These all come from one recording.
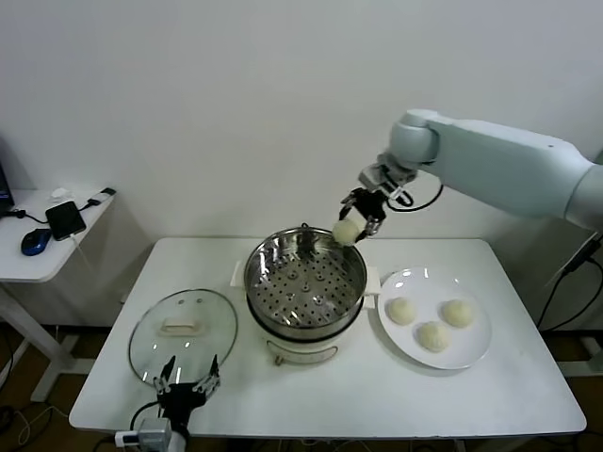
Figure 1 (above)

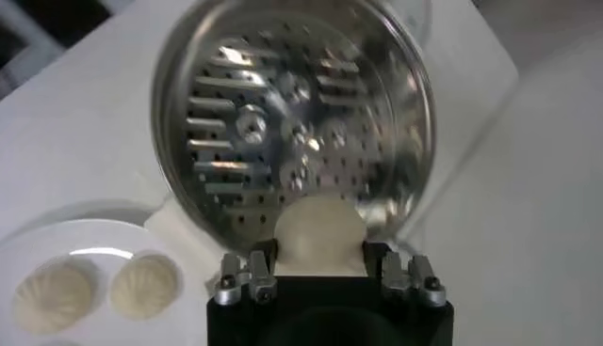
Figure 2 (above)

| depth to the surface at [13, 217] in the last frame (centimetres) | 39.7 |
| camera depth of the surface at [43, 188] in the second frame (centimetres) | 40.8 |
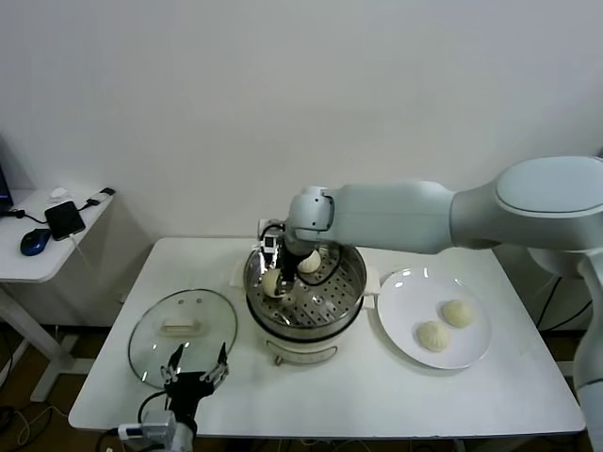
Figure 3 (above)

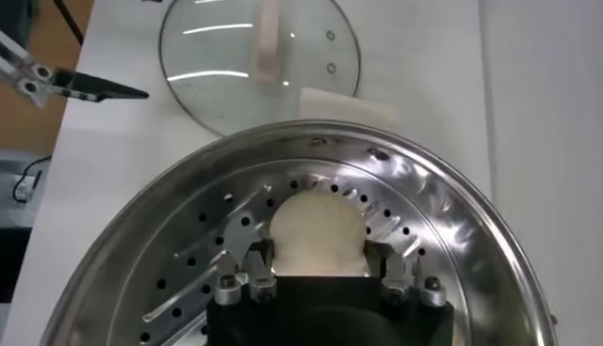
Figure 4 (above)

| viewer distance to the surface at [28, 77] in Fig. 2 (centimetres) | 40.4 |
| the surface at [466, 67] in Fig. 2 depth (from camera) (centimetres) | 62.5 |
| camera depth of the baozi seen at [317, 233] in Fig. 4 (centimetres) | 22.6 |
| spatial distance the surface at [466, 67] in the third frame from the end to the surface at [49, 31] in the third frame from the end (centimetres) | 70.6 |
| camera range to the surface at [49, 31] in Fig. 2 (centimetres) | 41.2 |
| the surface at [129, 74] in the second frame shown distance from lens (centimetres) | 44.1 |
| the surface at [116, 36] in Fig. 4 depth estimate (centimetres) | 40.7 |
